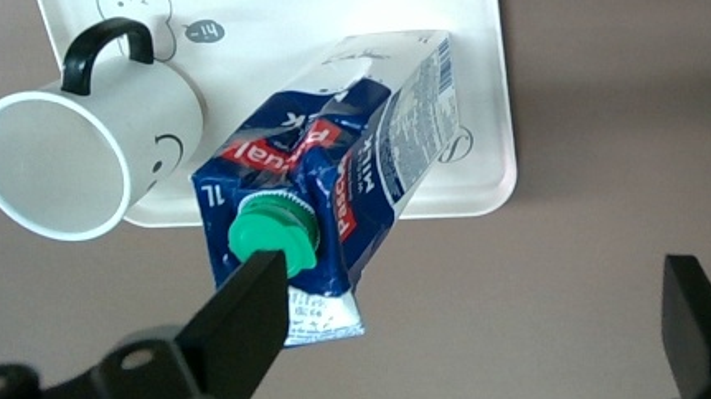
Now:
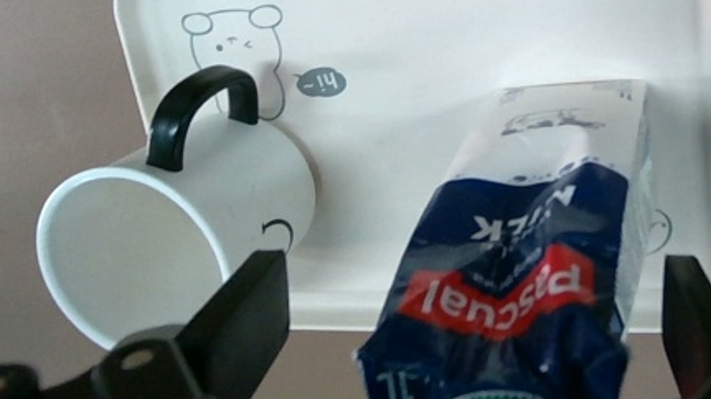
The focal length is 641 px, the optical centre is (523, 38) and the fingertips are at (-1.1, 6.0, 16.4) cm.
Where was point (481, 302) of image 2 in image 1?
[276, 155]
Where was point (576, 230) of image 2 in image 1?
[338, 113]
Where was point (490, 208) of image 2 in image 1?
[299, 108]
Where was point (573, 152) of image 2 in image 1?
[359, 73]
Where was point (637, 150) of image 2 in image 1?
[421, 76]
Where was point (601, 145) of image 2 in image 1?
[379, 69]
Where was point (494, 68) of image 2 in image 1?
[337, 21]
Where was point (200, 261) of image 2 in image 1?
[106, 163]
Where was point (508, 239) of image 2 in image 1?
[305, 125]
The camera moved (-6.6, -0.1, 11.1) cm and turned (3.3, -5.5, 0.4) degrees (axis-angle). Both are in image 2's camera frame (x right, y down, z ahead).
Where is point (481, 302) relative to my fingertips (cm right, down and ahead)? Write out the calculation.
Match in image 1: (276, 155)
Lens distortion: small
Without the rotation = (276, 155) rotated by (-3.3, 5.5, -0.4) degrees = (343, 191)
Shift in x = 343 - 481 = -138 px
Pixels from centre = 343 - 523 = -180 px
Depth = (focal length * move right - pixels from centre * move ahead) / shift = (641 * (-6.6) - (-180) * 11.1) / (-138) = (-4230.6 - (-1998)) / (-138) = -2232.6 / (-138) = 16.2 cm
Right of the camera = (x - centre x) * depth / focal length = (481 - 523) * 16.2 / 641 = -1.1 cm
Down from the camera = (y - centre y) * depth / focal length = (302 - 38) * 16.2 / 641 = 6.7 cm
Offset = (right, down, depth) - fingertips = (-1.1, 6.7, 16.2) - (-1.1, 6.0, 16.4) = (0.0, 0.7, -0.2) cm
Between the fingers? yes
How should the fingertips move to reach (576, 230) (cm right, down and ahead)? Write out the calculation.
Match in image 1: (338, 113)
Lens distortion: small
Without the rotation = (338, 113) rotated by (-3.3, 5.5, -0.4) degrees = (402, 150)
Shift in x = 402 - 576 = -174 px
Pixels from centre = 402 - 523 = -121 px
Depth = (focal length * move right - pixels from centre * move ahead) / shift = (641 * (-6.6) - (-121) * 11.1) / (-174) = (-4230.6 - (-1343.1)) / (-174) = -2887.5 / (-174) = 16.6 cm
Right of the camera = (x - centre x) * depth / focal length = (576 - 523) * 16.6 / 641 = 1.4 cm
Down from the camera = (y - centre y) * depth / focal length = (230 - 38) * 16.6 / 641 = 5.0 cm
Offset = (right, down, depth) - fingertips = (1.4, 5.0, 16.6) - (-1.1, 6.0, 16.4) = (2.5, -1.0, 0.2) cm
Between the fingers? maybe
